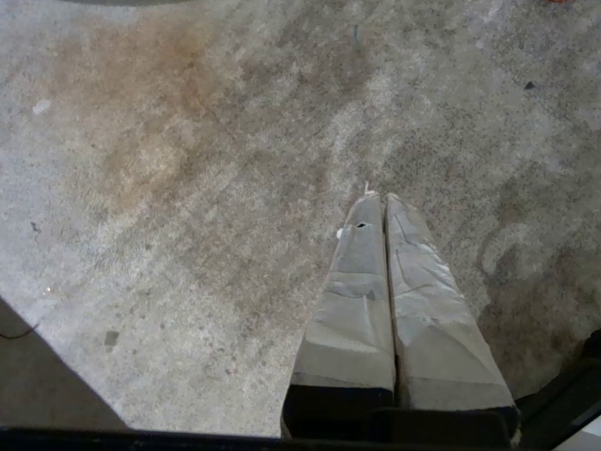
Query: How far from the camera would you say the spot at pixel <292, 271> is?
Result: I'd estimate 582 millimetres.
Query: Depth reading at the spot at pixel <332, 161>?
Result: Somewhere near 580 millimetres.
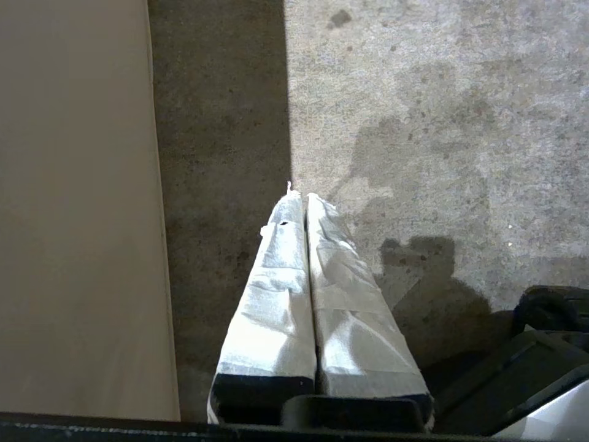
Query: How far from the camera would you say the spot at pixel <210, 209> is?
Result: I'd estimate 525 millimetres.
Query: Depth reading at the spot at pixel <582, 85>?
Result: Somewhere near 514 millimetres.
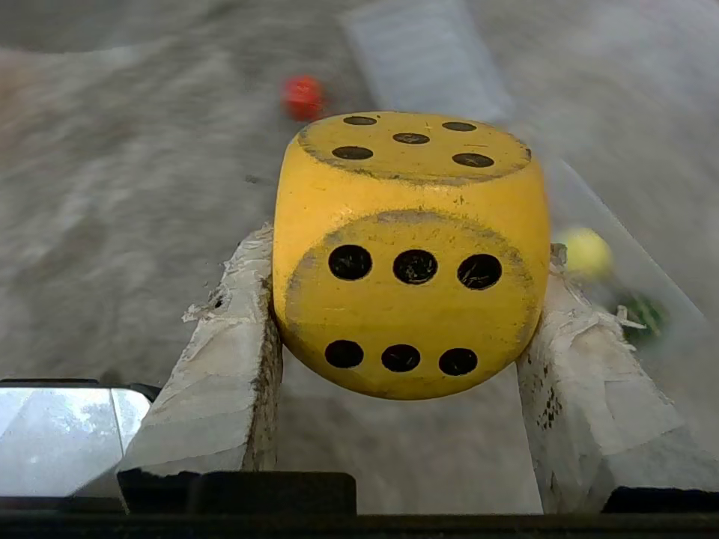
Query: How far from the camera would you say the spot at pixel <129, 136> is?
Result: I'd estimate 771 millimetres.
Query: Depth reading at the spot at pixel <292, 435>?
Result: Somewhere near 632 millimetres.
